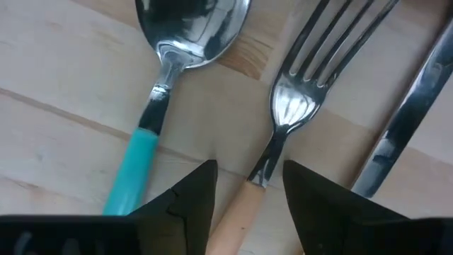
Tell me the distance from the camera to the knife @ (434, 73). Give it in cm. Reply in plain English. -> I'd say 9.2 cm.
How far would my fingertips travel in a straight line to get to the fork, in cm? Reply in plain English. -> Approximately 4.1 cm.
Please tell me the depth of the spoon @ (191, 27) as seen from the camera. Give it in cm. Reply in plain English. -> Roughly 8.4 cm.
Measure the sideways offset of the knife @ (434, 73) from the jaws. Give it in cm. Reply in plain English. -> From here, 7.3 cm right.
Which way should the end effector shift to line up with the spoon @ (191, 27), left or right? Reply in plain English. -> Pretty sure it's left.
